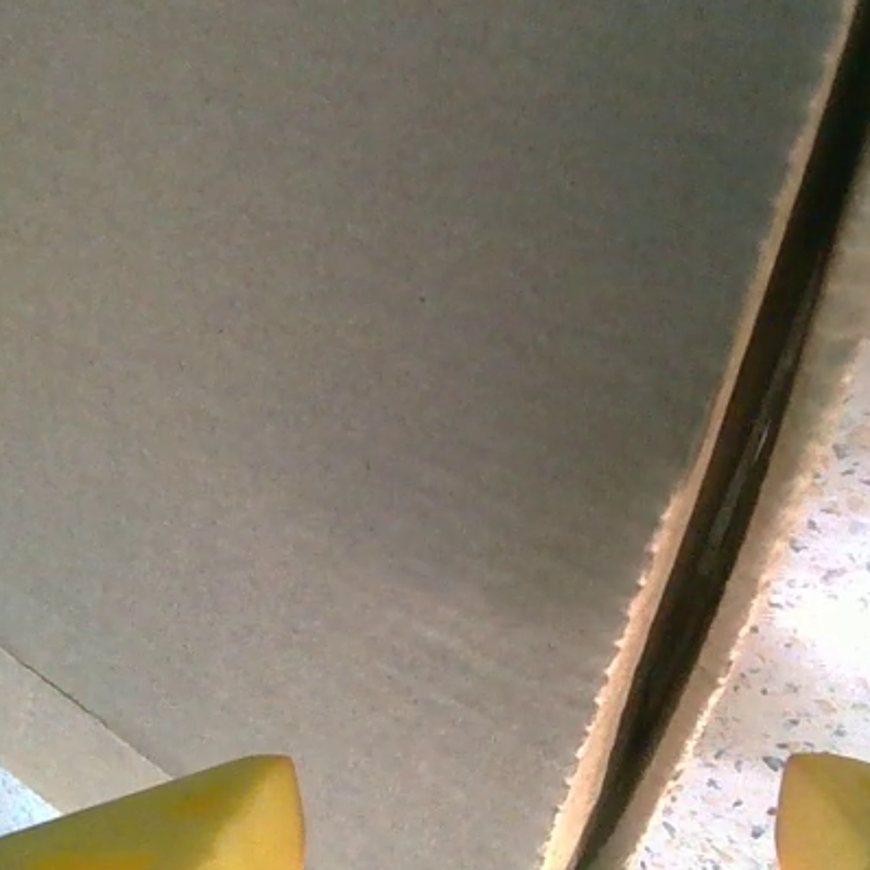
(1) What's the horizontal offset of the brown cardboard near column 291, row 298 from the tool tip in this view, in meters?
Solution: 0.033 meters to the left
(2) How much up-down offset separates the brown cardboard near column 291, row 298 from the TCP's approach line in the tool frame, in meters?
Solution: 0.043 meters up
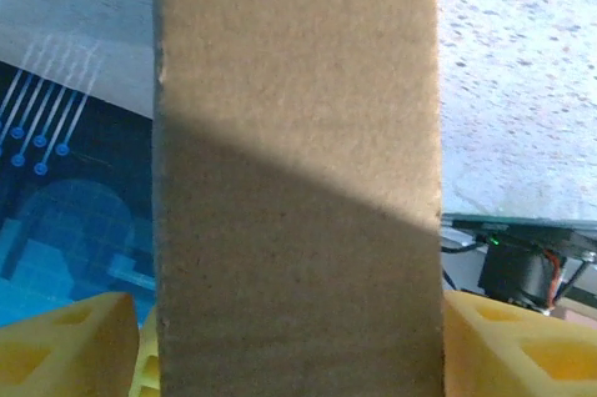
(3) What's the horizontal offset of the brown cardboard near column 299, row 204 from the tool tip in this view, in meters?
Solution: 0.002 meters to the right
(4) How much up-down offset separates the brown cardboard near column 299, row 204 from the TCP's approach line in the tool frame, in meters?
Solution: 0.031 meters up
